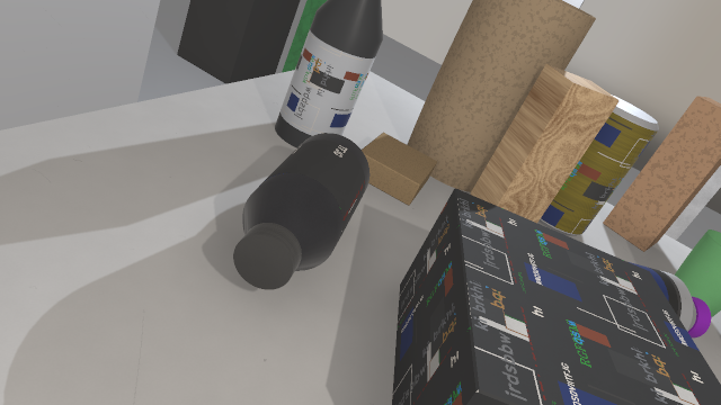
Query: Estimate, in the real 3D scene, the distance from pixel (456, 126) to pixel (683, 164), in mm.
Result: 231
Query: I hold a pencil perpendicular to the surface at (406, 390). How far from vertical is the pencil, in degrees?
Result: 90
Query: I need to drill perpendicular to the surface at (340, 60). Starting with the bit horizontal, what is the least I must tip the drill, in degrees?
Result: 0
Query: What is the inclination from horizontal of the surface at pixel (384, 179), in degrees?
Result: 90
